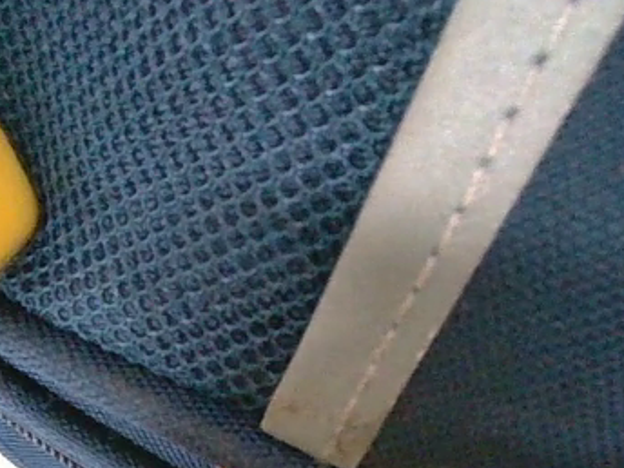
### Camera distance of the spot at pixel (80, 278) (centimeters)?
7.4 cm

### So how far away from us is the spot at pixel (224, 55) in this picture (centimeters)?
6.2 cm

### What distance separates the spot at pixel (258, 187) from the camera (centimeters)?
6.5 cm

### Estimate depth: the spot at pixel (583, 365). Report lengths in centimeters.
7.2 cm

